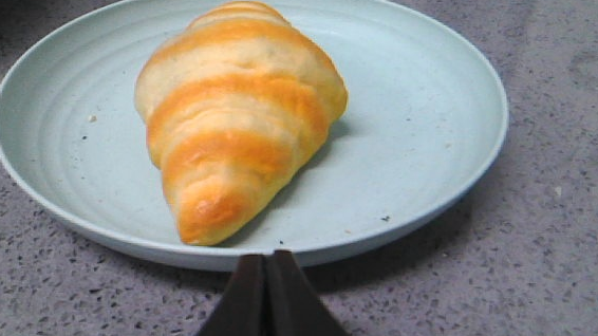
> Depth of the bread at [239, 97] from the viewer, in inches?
7.2 in
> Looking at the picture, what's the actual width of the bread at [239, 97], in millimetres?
77 mm
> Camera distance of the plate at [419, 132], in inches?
8.9 in
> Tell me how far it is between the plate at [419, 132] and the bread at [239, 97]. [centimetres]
8.9 cm
